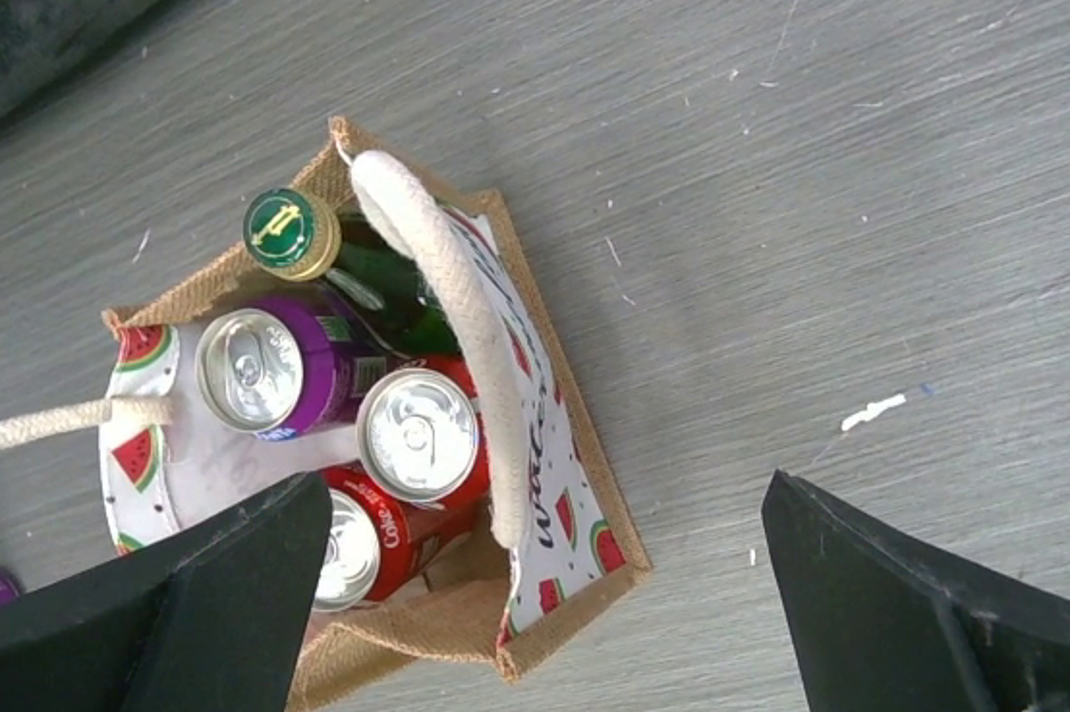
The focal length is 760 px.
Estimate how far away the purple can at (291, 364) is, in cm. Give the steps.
Actual span ~ 5.9 cm
Edge pixels: (273, 297), (310, 429)
Span in the image = sqrt((310 - 273)**2 + (429 - 297)**2) = 137 px
Depth = focal length * actual span / span in the image = 760 * 5.9 / 137 = 32.7 cm
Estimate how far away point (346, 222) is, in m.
0.272
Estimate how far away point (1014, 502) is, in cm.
34.2
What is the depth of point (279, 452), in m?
0.393
